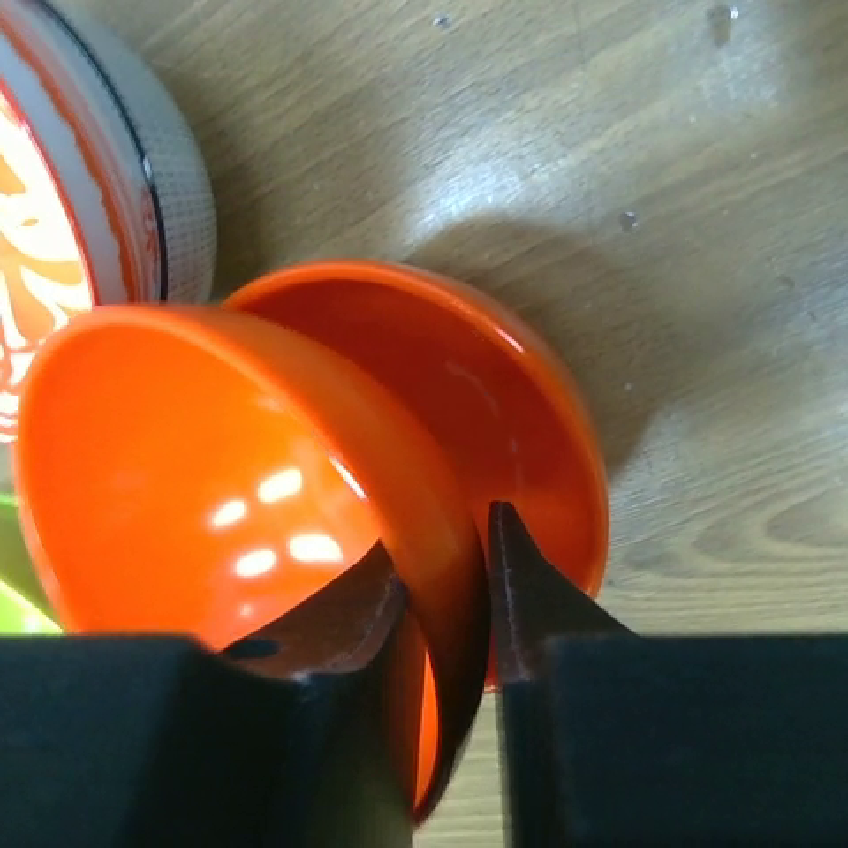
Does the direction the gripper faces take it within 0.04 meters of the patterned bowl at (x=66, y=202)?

No.

